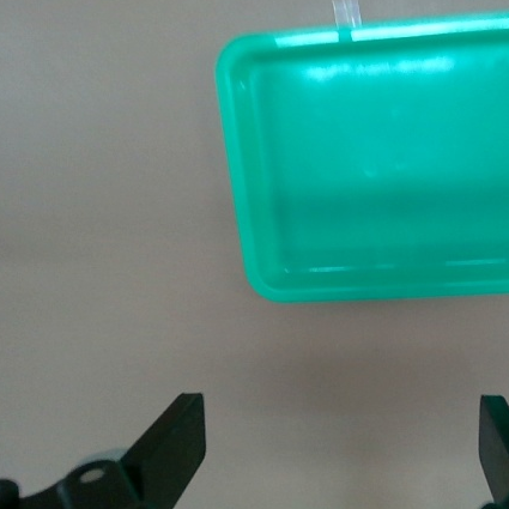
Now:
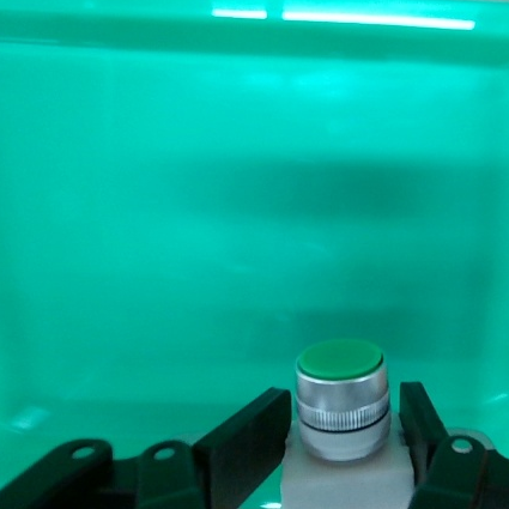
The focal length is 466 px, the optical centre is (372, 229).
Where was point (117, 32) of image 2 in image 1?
[337, 51]
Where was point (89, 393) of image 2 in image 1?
[320, 248]
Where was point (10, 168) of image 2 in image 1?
[281, 127]
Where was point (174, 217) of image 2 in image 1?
[363, 143]
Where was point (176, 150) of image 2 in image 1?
[364, 107]
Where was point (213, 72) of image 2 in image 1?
[381, 65]
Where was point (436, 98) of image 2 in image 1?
[496, 64]
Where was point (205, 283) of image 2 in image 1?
[381, 178]
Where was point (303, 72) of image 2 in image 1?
[426, 59]
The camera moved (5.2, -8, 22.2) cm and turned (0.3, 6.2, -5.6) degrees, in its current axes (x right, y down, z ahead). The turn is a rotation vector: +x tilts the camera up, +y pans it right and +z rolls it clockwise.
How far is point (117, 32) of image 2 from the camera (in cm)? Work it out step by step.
Same point in image 1: (337, 51)
Lens distortion: small
Corrected for the turn = (337, 51) rotated by (-0.3, -6.2, 5.6) degrees = (304, 47)
Disparity in x = 304 − 117 = 187 px
Pixels from centre = 304 − 372 = -68 px
Depth = (focal length × move right − pixels from centre × move ahead) / disparity = (466 × 5.2 − (-68) × 22.2) / 187 = (2423.2 − (-1509.6)) / 187 = 3932.8 / 187 = 21.0 cm
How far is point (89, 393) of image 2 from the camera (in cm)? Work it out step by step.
Same point in image 1: (320, 248)
Lens distortion: small
Corrected for the turn = (320, 248) rotated by (-0.3, -6.2, 5.6) degrees = (266, 243)
Disparity in x = 266 − 89 = 177 px
Pixels from centre = 266 − 372 = -106 px
Depth = (focal length × move right − pixels from centre × move ahead) / disparity = (466 × 5.2 − (-106) × 22.2) / 177 = (2423.2 − (-2353.2)) / 177 = 4776.4 / 177 = 27.0 cm
